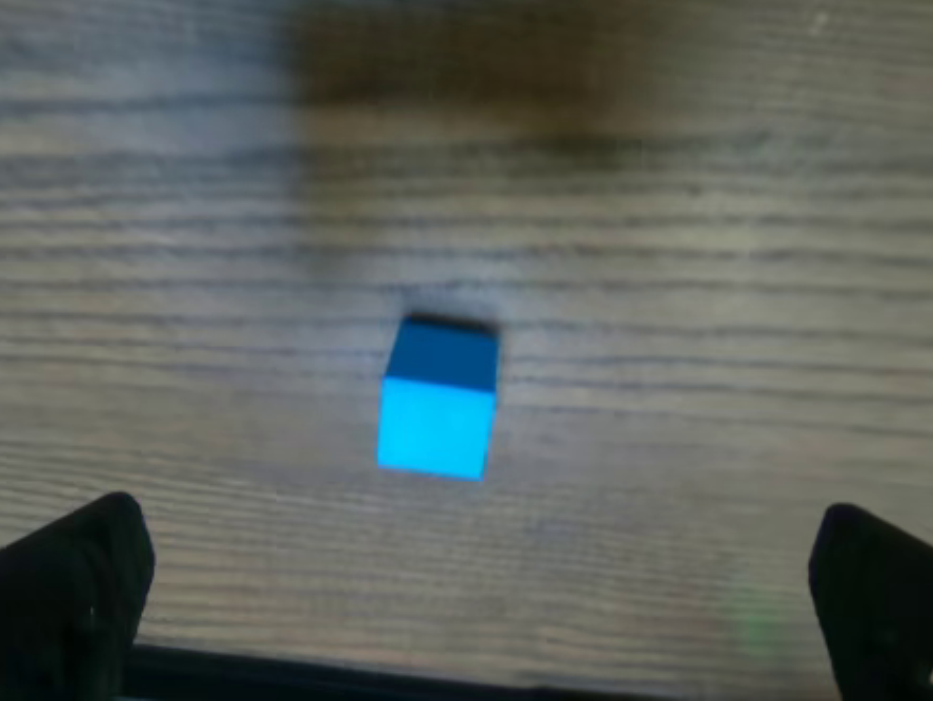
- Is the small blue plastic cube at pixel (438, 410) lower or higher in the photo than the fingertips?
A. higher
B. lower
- A
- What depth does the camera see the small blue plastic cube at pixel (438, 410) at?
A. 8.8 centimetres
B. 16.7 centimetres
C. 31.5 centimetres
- B
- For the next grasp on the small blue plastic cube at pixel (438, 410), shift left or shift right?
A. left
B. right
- A
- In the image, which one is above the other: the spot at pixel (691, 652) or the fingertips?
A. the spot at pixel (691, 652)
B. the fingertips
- B
